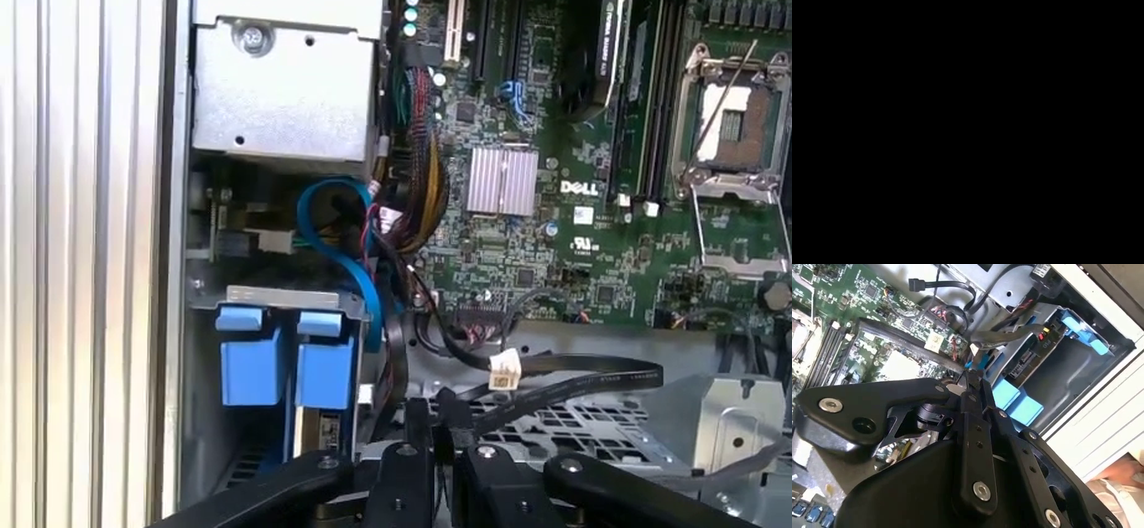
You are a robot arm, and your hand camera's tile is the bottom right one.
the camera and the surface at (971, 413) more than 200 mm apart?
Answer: nope
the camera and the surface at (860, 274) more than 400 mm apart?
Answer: nope
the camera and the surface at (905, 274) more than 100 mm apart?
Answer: yep
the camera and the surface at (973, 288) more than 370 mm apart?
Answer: nope
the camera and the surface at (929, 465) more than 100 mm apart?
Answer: nope
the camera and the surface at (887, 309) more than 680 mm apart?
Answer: nope
